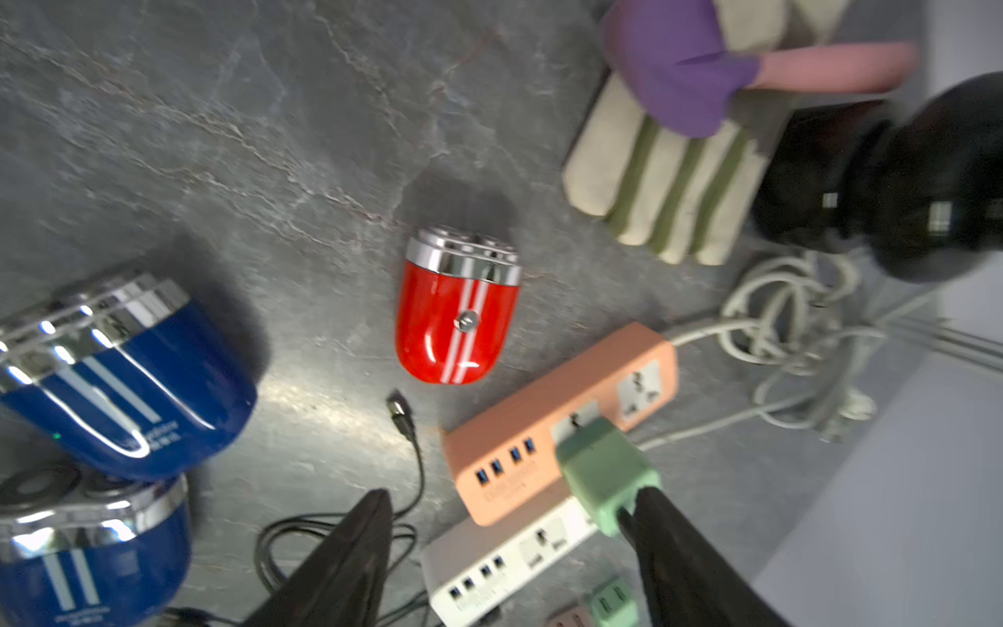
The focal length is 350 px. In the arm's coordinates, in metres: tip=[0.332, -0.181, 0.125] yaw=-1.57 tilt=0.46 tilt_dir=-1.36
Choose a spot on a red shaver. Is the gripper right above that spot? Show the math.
Red shaver: pixel (456, 320)
Spot straight below the gripper: (434, 372)
Offset right in the picture ~ 0.011 m
Offset up in the picture ~ 0.023 m
Picture right, in the arm's axes = (cos(yaw), sin(yaw)) = (cos(-1.57), sin(-1.57)) = (0.001, -1.000)
Picture up, in the arm's axes = (-sin(yaw), cos(yaw)) = (1.000, 0.001)
Move = offset right * picture right + offset up * picture up = 0.011 * (0.001, -1.000) + 0.023 * (1.000, 0.001) = (0.023, -0.011) m
Goal = tip + move = (0.332, -0.181) + (0.023, -0.011) = (0.355, -0.192) m
Length of the move = sqrt(0.023**2 + (-0.011)**2) = 0.025 m
Lined up (within 0.02 m)? 0.025 >= 0.02, so no
